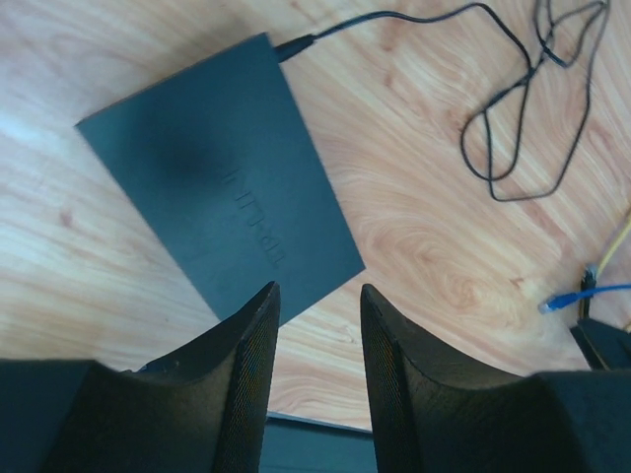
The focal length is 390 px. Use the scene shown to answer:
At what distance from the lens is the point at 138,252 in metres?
0.221

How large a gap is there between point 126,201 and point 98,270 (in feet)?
0.142

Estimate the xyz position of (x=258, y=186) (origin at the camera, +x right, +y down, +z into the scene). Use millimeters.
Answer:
(-35, -29, 212)

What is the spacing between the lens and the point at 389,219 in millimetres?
293

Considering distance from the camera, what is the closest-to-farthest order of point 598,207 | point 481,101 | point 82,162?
1. point 82,162
2. point 481,101
3. point 598,207

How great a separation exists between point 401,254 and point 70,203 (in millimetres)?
228

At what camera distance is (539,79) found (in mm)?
309

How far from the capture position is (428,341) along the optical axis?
0.295 ft

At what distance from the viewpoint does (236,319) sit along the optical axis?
103mm

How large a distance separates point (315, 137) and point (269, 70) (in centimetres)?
6.0

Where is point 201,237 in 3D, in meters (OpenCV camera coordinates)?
(-0.065, -0.001, 0.208)

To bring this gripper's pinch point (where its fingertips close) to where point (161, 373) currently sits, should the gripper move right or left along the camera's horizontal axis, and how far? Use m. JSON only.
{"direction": "left", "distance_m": 0.026}

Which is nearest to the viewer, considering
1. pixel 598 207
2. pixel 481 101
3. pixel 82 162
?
pixel 82 162

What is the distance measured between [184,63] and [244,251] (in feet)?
0.342

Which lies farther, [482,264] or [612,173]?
[612,173]

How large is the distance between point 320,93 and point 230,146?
0.073m

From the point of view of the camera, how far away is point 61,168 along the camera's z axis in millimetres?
190

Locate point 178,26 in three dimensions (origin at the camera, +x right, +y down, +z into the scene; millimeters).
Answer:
(-72, -107, 190)

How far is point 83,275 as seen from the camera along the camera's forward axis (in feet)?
0.696

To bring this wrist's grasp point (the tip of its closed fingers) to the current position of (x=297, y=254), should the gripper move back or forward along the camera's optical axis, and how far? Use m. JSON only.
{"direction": "forward", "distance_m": 0.089}

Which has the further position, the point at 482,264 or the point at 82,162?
the point at 482,264

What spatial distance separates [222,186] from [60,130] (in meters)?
0.080

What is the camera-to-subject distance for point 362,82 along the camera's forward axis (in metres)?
0.244

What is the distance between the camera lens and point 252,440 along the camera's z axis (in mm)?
91

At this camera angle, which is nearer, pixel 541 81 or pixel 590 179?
pixel 541 81

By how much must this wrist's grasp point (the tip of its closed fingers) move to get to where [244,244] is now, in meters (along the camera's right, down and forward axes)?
(-0.044, -0.017, 0.071)

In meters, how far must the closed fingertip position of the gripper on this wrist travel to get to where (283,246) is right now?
0.087
